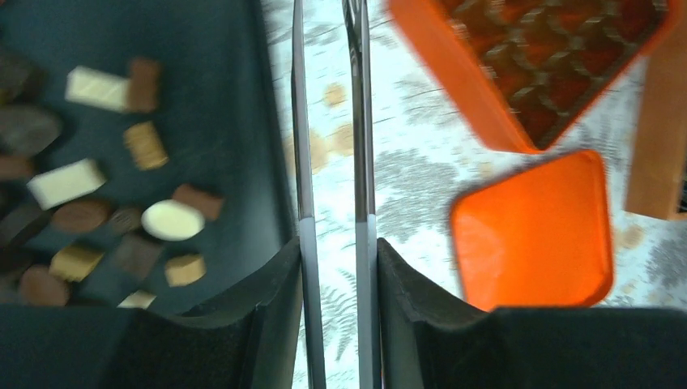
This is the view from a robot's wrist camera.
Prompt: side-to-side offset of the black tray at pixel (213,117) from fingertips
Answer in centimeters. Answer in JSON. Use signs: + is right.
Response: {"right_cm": -10.1}

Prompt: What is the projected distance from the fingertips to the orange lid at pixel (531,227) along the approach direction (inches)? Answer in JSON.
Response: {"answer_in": 5.1}

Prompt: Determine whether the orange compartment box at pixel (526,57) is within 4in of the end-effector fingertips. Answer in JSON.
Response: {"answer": false}

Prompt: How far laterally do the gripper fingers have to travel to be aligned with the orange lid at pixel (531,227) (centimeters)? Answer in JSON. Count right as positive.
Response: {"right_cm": 19.8}

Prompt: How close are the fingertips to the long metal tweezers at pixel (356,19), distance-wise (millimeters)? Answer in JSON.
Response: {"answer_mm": 91}

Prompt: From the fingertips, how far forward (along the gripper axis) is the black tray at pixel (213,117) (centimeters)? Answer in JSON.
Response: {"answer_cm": 14.0}

